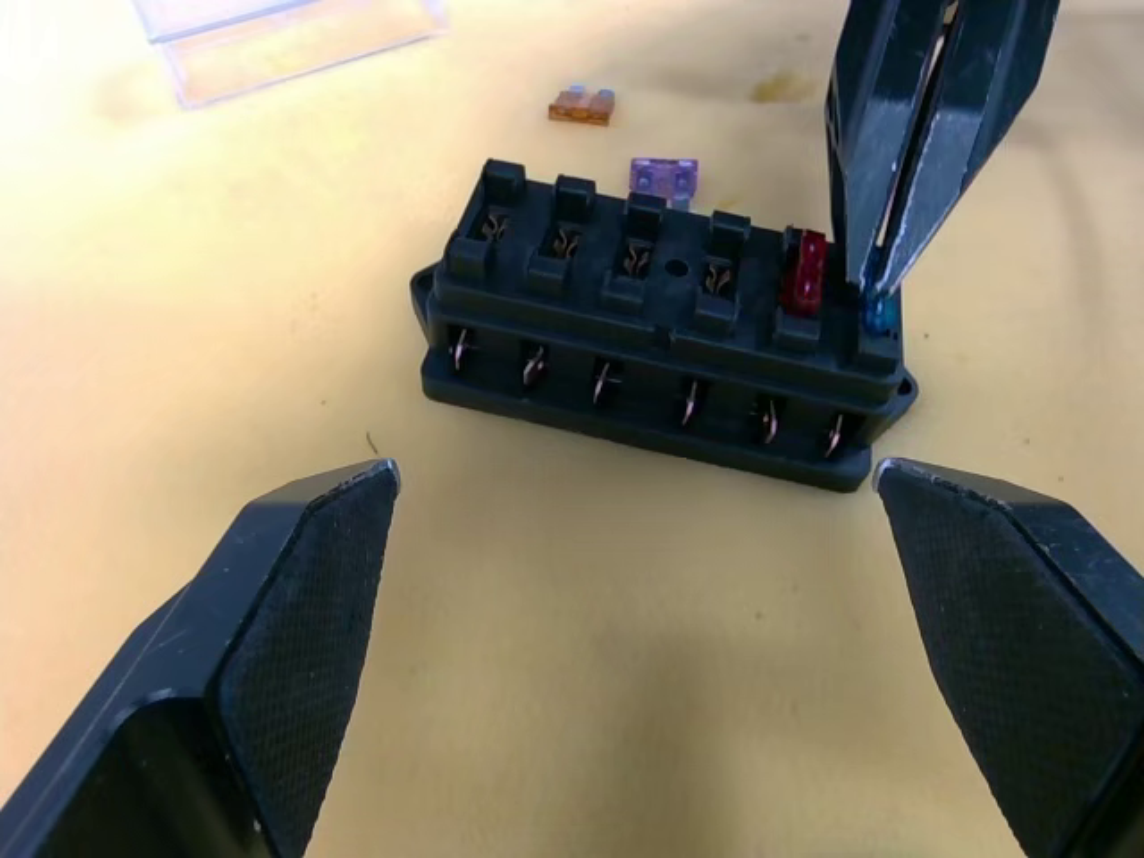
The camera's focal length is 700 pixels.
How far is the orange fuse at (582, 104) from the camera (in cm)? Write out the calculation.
Actual size ≈ 1.8 cm
Edges: (551, 102), (614, 107)
Size in pixels = √((614 - 551)² + (107 - 102)²) = 63 px
Depth = focal length · actual size / size in pixels = 700 · 1.8 / 63 = 20.0 cm
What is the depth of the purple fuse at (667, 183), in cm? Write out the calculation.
Actual size ≈ 1.7 cm
Edges: (629, 181), (695, 185)
Size in pixels = √((695 - 629)² + (185 - 181)²) = 66 px
Depth = focal length · actual size / size in pixels = 700 · 1.7 / 66 = 18.0 cm
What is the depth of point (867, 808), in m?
0.105
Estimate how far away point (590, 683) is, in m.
0.117
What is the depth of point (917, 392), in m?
0.143
